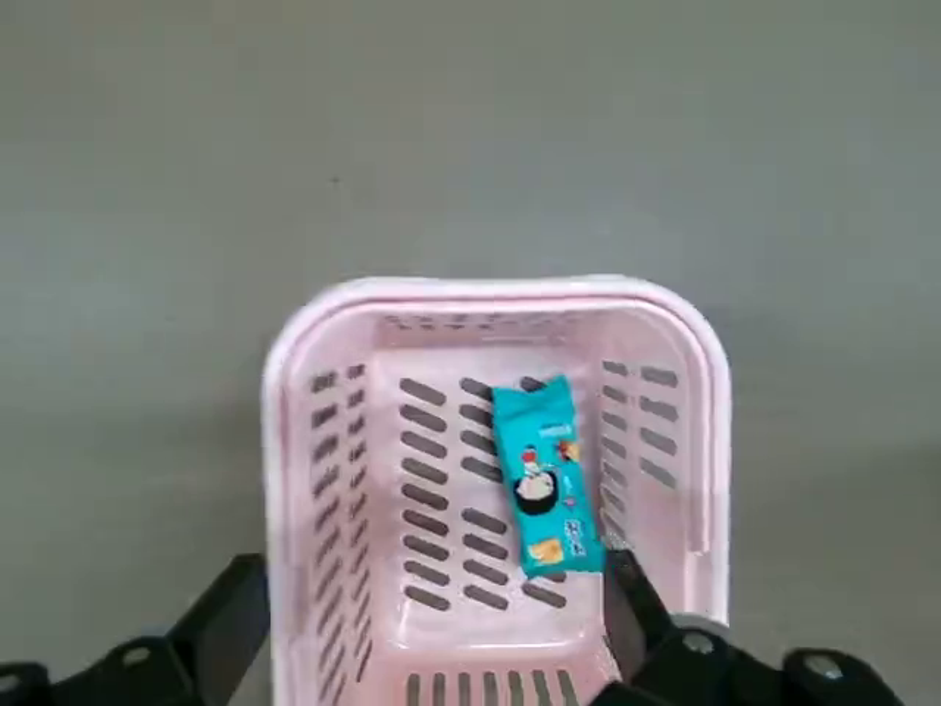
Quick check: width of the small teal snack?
About 4.8 centimeters
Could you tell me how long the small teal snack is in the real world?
About 11.6 centimeters
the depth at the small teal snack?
About 36.6 centimeters
